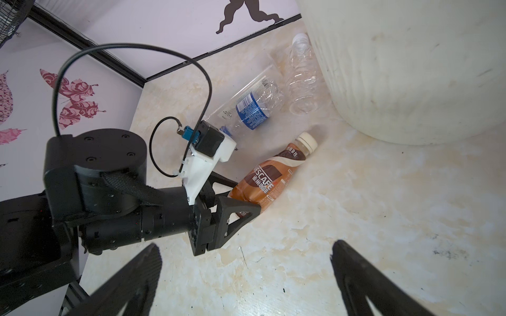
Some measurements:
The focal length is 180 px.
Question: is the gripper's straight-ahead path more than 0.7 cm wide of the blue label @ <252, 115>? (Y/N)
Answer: Y

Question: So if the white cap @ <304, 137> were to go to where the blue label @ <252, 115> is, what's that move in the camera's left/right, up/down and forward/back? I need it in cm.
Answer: left 8.5, up 4.1, forward 4.3

